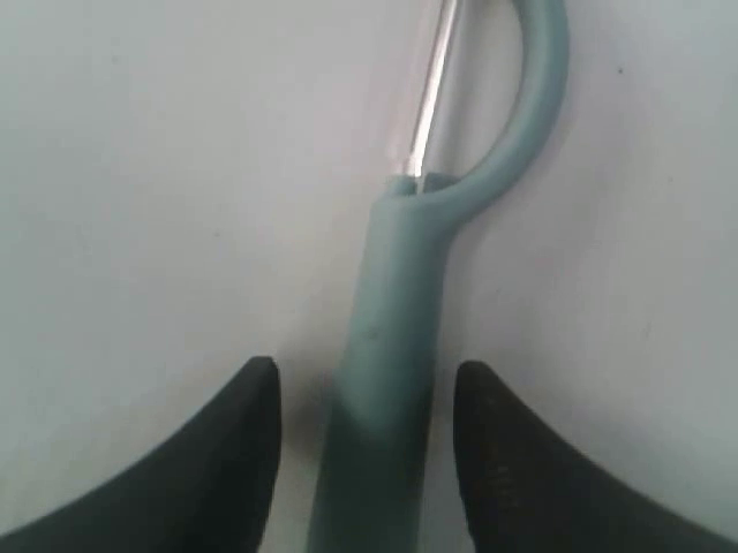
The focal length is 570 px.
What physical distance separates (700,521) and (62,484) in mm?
144

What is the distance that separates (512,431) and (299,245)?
0.058 meters

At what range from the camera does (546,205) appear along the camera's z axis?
0.410 ft

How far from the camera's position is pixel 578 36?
122 mm

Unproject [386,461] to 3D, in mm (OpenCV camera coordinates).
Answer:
(4, 42, 114)

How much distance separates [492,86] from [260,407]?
0.264 feet

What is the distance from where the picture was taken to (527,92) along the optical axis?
12.1 cm

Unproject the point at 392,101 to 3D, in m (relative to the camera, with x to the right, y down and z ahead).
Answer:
(0.005, -0.032, 0.120)

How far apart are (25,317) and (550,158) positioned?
4.53 inches

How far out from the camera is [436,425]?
0.415ft

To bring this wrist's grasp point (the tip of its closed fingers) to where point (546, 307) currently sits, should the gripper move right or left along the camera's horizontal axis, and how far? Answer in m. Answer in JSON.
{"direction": "right", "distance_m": 0.038}

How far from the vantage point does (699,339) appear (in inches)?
5.14

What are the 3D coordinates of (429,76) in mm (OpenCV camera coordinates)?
(13, -37, 121)

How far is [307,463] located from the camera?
12.4cm

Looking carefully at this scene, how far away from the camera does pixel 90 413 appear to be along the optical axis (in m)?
0.120

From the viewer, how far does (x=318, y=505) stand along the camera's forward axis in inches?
4.64

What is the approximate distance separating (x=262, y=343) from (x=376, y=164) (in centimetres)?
4.6

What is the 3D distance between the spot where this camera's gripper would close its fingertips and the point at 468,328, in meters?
0.027

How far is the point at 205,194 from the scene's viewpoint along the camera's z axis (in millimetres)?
119

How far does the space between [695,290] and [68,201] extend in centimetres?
13.7

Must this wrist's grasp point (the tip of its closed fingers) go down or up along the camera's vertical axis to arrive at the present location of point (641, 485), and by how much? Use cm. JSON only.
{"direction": "down", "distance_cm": 2.0}

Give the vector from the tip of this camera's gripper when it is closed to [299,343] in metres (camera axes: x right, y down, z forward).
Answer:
(-0.016, -0.014, 0.003)
